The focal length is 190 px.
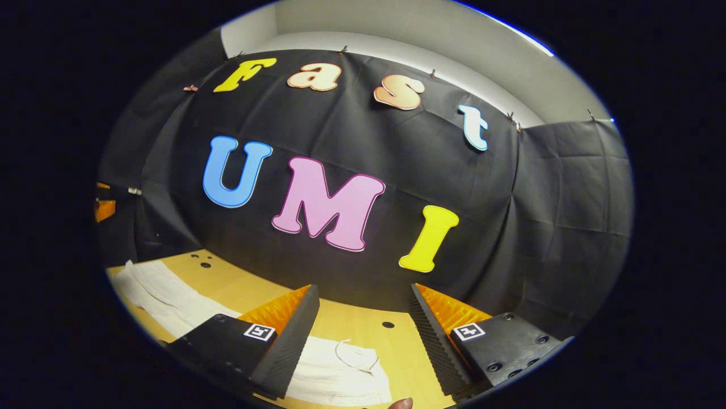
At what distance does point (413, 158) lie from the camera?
0.635 m

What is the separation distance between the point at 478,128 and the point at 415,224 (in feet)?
2.171

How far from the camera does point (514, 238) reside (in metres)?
0.699

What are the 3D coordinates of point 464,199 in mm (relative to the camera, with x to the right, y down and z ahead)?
(429, -45, 692)

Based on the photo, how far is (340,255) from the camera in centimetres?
64.1

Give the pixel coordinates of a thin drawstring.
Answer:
(351, 365)

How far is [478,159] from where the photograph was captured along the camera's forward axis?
27.68 inches

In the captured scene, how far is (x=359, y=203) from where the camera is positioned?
0.606 m

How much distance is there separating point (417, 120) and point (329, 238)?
0.622 meters

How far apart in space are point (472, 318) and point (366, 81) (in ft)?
2.846

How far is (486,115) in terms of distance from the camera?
71.7 centimetres

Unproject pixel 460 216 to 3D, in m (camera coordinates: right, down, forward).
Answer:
(0.411, 0.034, 0.698)

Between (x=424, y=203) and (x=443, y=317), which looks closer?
(x=443, y=317)

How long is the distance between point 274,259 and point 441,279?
0.732m

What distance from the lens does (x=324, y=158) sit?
22.72 inches

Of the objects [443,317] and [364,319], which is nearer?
[443,317]

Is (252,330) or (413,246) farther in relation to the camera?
(413,246)

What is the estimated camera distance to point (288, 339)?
0.062 m
